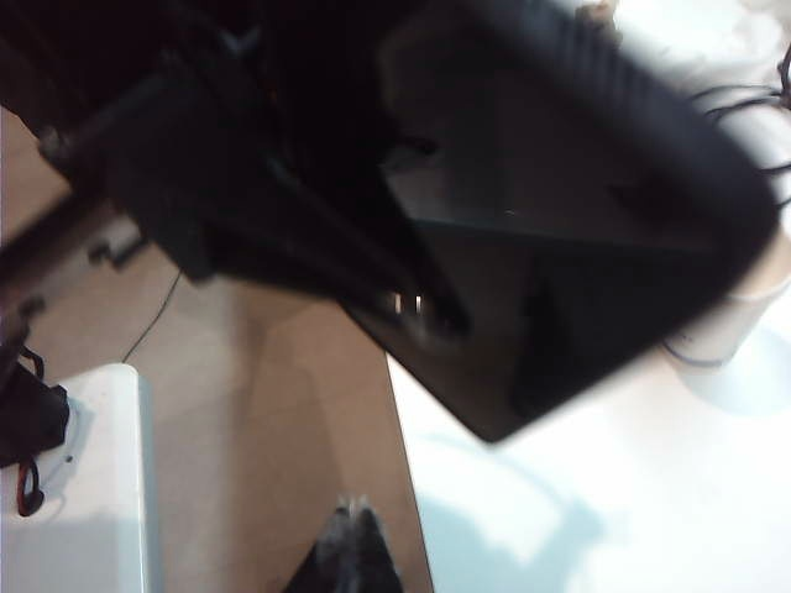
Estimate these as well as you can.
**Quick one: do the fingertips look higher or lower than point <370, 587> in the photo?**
Higher

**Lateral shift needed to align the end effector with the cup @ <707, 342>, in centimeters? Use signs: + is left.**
-19.5

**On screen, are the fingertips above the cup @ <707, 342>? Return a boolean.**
False

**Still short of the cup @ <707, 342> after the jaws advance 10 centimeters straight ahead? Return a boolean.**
True

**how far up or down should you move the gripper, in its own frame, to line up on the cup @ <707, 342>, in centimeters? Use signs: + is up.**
-12.9

